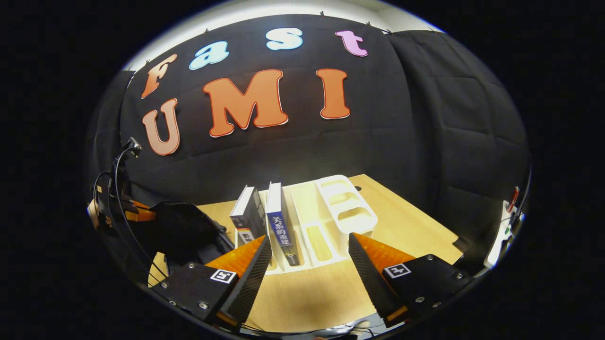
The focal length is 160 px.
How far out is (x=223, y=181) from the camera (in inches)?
29.22

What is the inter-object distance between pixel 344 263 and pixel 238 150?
0.71 m

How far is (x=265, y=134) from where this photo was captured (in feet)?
2.29

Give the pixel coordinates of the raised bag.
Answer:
[184, 231]

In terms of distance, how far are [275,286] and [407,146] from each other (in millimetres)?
1171

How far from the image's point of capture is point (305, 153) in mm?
787

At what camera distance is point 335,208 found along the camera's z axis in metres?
0.40

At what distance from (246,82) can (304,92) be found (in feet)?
0.96

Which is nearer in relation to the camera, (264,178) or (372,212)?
(372,212)

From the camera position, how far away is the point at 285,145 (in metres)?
0.74

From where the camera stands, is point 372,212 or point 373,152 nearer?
point 372,212

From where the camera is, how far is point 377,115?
0.77m

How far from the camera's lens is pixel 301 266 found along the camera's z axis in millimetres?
383

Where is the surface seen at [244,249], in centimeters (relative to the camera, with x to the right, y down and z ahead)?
(-5.1, 7.5, 10.9)

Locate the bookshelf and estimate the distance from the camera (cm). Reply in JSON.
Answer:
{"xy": [340, 208], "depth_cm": 39.7}

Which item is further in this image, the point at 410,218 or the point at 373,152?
the point at 373,152

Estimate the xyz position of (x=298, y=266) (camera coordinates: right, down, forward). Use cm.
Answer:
(-1.6, 32.3, 38.5)

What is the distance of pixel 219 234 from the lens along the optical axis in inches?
19.08

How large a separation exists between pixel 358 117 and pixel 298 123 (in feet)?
1.13
